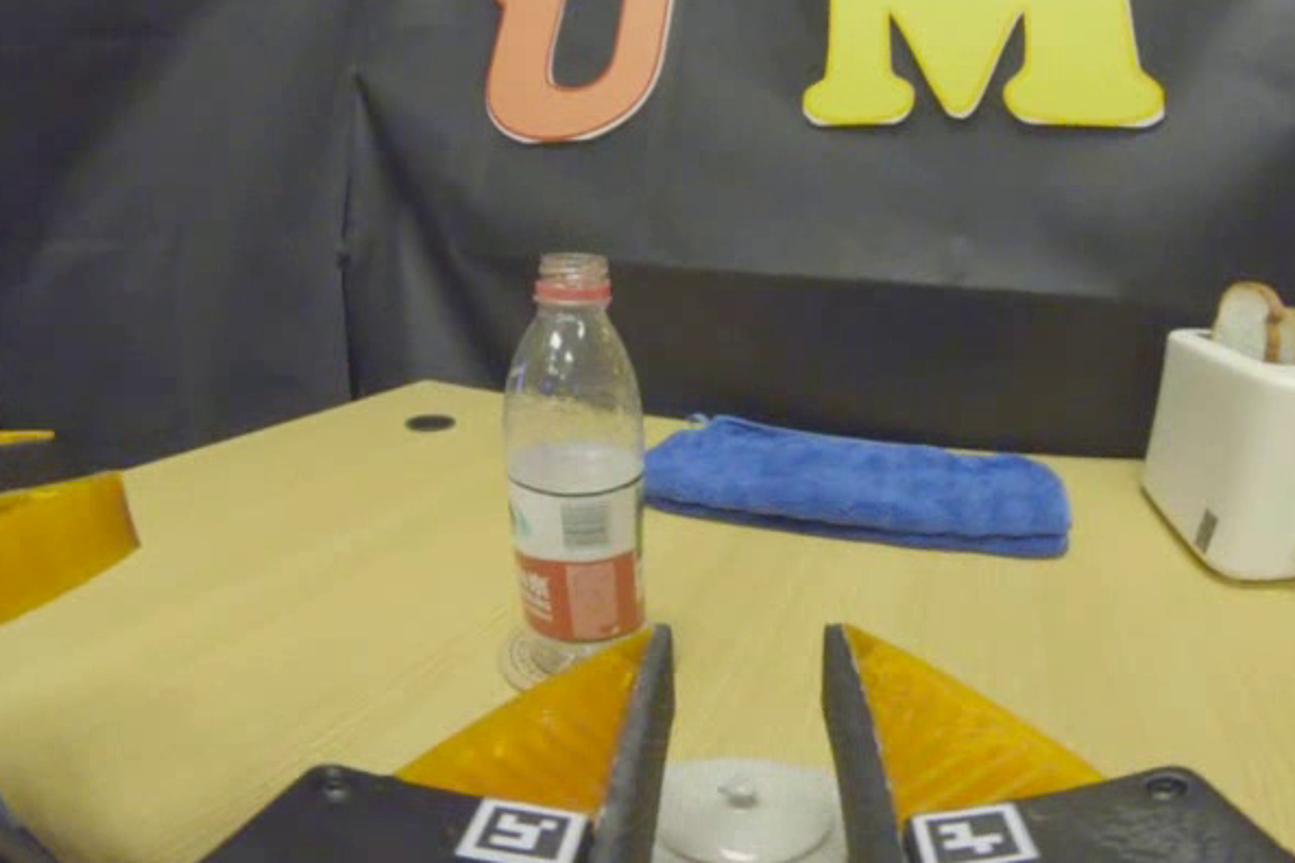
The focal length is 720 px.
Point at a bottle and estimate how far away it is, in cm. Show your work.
Position in the image: (572, 412)
Edge pixels: (509, 467), (642, 466)
Size in pixels = √((642 − 509)² + (467 − 466)²) = 133 px
True size ≈ 5.3 cm
Distance = focal length × true size ÷ size in pixels = 720 × 5.3 ÷ 133 = 28.7 cm
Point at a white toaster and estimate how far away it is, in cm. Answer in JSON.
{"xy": [1269, 430], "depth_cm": 37.1}
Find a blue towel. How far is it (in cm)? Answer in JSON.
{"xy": [746, 473], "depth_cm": 52.3}
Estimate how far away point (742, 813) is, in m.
0.157
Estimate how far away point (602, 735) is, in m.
0.102
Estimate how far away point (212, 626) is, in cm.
29.6
